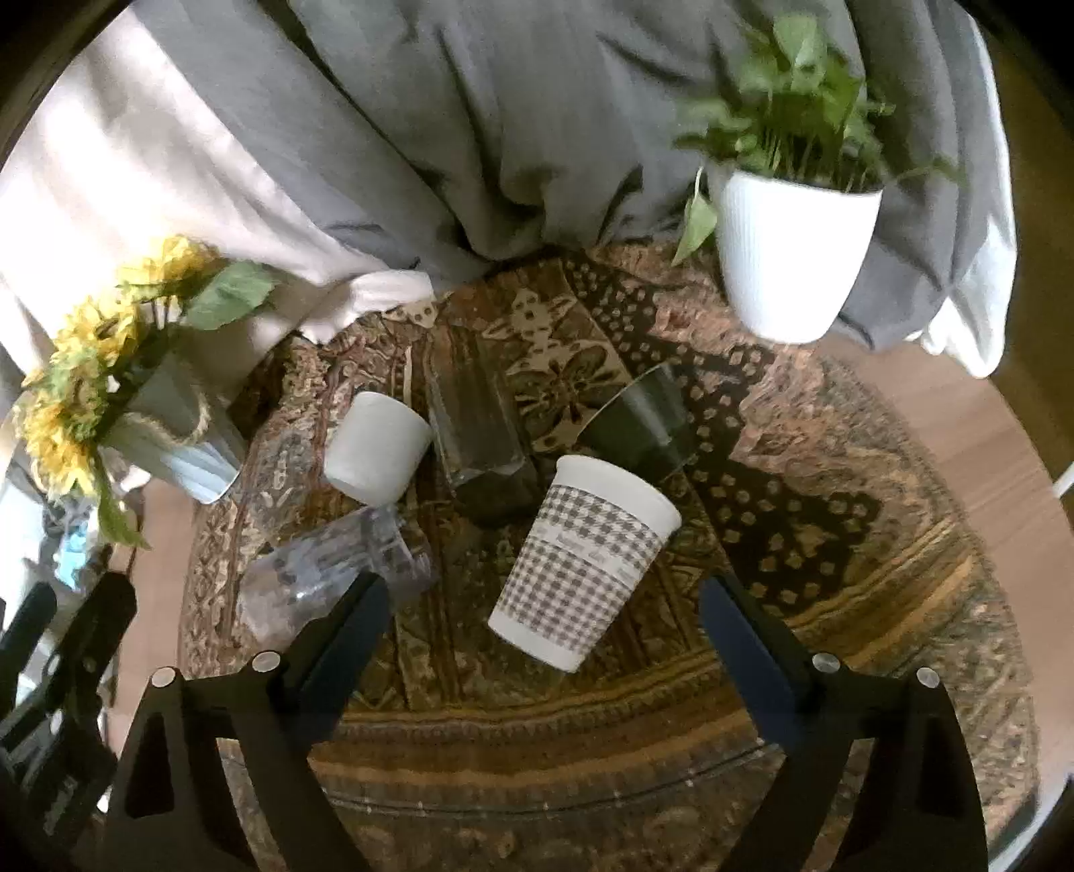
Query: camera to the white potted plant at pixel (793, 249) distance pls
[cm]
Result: It's 21.8 cm away.
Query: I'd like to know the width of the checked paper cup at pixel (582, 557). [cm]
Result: It's about 5.7 cm across.
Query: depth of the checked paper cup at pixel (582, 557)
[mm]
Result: Somewhere near 182 mm.
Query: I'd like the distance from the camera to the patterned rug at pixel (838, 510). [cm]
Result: I'd say 21.3 cm.
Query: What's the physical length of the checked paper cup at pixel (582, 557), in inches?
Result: I'd guess 3.8 in.
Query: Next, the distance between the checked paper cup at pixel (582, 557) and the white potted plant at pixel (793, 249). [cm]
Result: That's roughly 24.6 cm.
